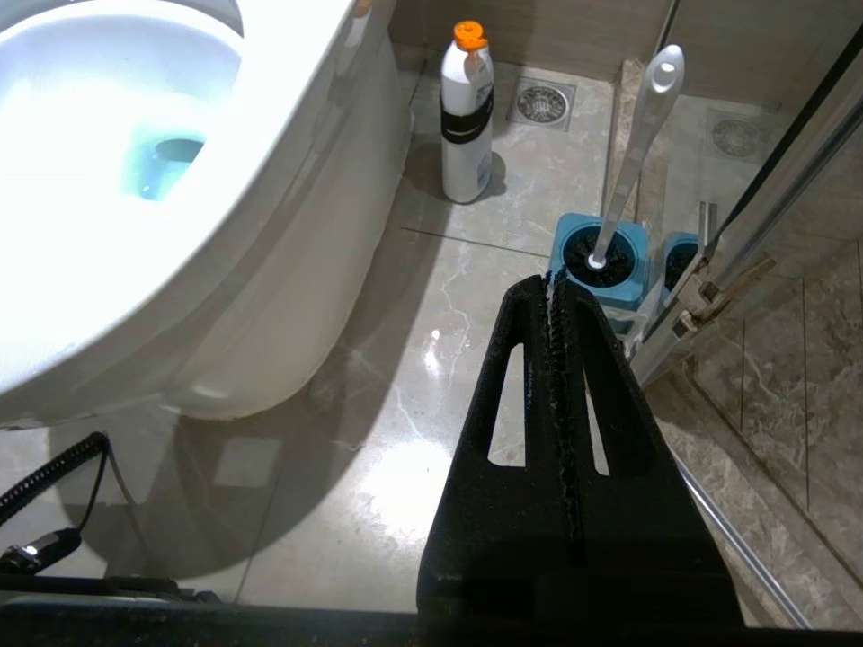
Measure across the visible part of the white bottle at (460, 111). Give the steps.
Real size: about 6.5 cm
Edges: (440, 111), (491, 111)
Apparent size = 491 - 440 = 51 px
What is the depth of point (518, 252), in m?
0.827
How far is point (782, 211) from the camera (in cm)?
32.6
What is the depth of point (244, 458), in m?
0.695
